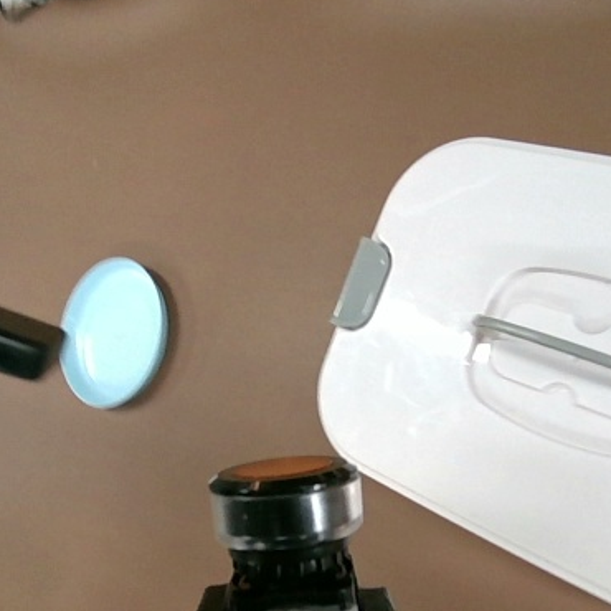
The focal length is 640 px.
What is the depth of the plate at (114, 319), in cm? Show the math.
Real size ≈ 18.4 cm
Edges: (110, 407), (118, 258)
Apparent size = sqrt((118 - 110)^2 + (407 - 258)^2) = 149 px
Distance = focal length * real size / apparent size = 640 * 18.4 / 149 = 79.0 cm
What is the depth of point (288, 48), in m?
0.703
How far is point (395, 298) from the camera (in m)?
0.430
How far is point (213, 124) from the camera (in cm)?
74.9
